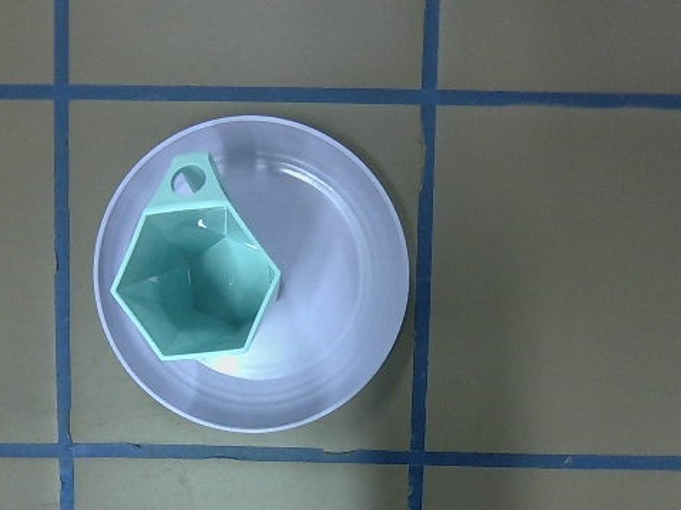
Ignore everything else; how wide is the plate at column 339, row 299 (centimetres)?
20.5 centimetres
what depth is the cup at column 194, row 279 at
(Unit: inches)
17.4 inches
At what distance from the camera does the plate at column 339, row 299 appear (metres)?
0.442 metres
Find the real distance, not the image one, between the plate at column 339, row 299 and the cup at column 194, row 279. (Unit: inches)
3.9 inches
